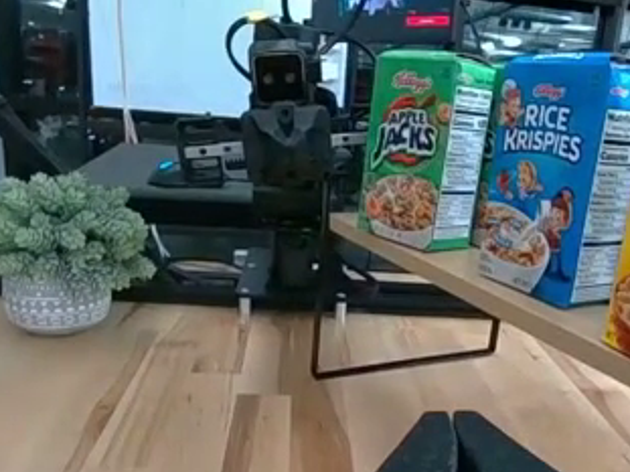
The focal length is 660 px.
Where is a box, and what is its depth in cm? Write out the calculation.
Pixel: (430, 110)
Edges: (413, 246), (438, 51)
Apparent span = √((438 - 413)² + (246 - 51)²) = 197 px
True span ≈ 12.2 cm
Depth = focal length × true span / apparent span = 660 × 12.2 / 197 = 40.9 cm
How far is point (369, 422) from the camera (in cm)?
52.2
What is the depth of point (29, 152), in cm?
68.3
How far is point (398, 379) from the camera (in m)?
0.604
